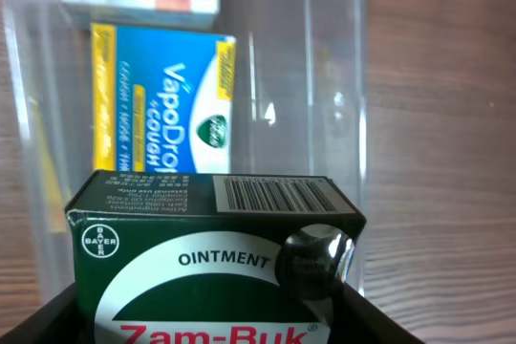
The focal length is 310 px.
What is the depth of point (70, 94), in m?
0.192
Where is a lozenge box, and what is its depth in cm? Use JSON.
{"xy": [163, 70], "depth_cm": 16.6}
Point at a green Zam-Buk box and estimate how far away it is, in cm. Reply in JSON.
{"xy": [184, 237], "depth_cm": 6.2}
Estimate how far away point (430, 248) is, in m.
0.277
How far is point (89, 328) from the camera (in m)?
0.069
